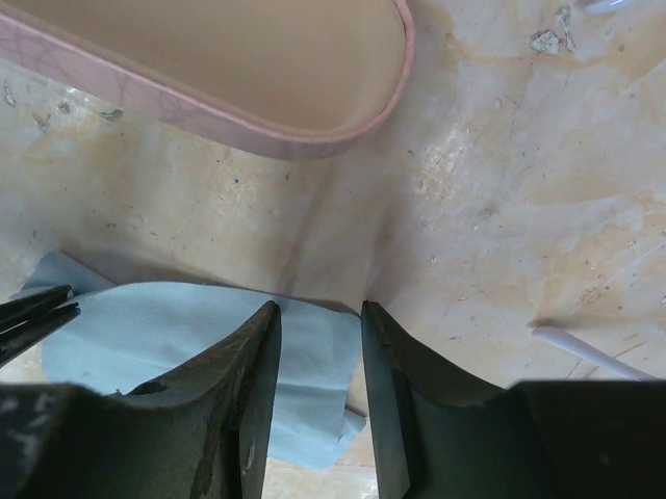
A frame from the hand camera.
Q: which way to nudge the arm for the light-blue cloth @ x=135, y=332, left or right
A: left
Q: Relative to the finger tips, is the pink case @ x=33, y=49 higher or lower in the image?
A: higher
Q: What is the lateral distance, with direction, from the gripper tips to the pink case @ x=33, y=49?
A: left: 0.05 m
